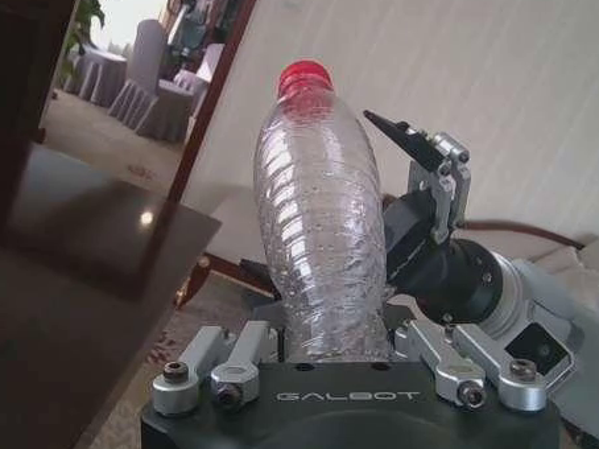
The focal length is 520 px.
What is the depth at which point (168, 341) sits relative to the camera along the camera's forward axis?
1.805 meters

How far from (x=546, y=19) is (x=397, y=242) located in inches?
100.46

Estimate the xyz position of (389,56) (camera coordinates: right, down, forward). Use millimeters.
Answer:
(430, -801, 2429)

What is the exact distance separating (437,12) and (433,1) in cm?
5.1

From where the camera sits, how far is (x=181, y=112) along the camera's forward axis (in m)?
4.316

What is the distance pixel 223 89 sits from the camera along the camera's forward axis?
2.464m

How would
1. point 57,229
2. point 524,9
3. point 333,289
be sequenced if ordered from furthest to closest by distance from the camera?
point 524,9
point 57,229
point 333,289

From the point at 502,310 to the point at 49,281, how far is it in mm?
371

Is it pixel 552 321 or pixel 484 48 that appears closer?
pixel 552 321

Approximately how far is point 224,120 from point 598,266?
6.379 feet

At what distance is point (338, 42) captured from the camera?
2.406 metres

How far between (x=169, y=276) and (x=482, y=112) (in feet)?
7.553

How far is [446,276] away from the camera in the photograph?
34.4 centimetres

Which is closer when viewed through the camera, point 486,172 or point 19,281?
point 19,281

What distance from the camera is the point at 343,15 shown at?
2.368 metres

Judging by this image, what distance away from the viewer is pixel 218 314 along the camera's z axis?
2.121 m

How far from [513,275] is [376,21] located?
7.321ft

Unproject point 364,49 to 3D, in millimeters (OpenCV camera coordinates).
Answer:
(309, -828, 2418)

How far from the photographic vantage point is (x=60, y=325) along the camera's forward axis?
0.410 meters

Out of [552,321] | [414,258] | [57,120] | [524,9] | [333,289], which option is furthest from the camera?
[57,120]

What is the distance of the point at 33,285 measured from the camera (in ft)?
1.451

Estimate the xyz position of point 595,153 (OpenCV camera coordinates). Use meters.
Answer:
(1.498, -0.358, 2.587)

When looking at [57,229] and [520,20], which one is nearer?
[57,229]
